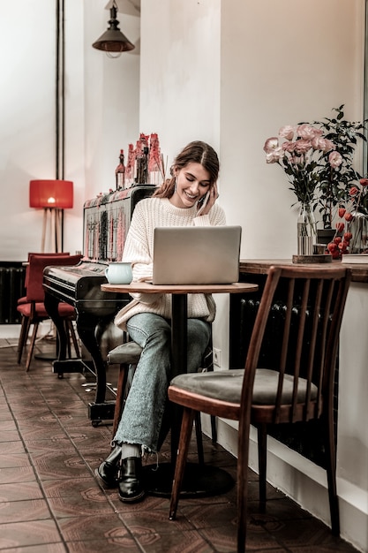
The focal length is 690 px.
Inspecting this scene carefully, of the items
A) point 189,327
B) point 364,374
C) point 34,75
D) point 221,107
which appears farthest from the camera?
point 34,75

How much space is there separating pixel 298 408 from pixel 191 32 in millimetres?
2746

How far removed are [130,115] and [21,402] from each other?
3.71 meters

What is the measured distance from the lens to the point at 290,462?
110 inches

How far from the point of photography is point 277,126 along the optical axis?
153 inches

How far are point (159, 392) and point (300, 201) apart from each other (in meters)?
1.37

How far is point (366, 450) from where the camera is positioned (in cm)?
233

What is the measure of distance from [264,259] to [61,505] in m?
1.69

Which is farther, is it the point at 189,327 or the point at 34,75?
the point at 34,75

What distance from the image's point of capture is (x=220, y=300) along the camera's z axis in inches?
149

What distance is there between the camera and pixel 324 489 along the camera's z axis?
253 cm

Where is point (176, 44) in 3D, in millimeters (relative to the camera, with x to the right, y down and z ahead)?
(-46, -1516, 4488)

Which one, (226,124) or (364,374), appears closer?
(364,374)

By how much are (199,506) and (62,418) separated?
167 centimetres

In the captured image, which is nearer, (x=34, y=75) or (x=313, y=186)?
(x=313, y=186)

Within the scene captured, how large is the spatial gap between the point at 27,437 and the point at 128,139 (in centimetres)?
423

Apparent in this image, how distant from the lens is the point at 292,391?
2264 mm

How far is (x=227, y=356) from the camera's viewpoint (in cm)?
375

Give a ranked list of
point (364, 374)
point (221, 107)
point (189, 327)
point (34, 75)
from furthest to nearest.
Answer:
1. point (34, 75)
2. point (221, 107)
3. point (189, 327)
4. point (364, 374)

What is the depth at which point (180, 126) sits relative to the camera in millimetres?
4422

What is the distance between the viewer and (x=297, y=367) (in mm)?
2207

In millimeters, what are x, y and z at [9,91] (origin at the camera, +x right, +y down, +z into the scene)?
(-1971, -2086, 7738)

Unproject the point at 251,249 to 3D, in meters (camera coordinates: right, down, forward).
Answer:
(0.38, -0.15, 3.88)
